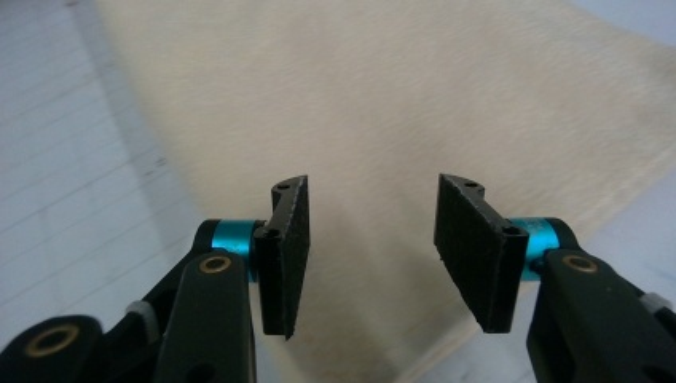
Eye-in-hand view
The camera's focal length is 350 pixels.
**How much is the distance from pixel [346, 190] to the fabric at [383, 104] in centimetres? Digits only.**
5.2

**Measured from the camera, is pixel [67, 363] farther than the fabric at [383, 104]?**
Nope.

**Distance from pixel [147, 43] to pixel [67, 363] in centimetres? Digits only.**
22.9

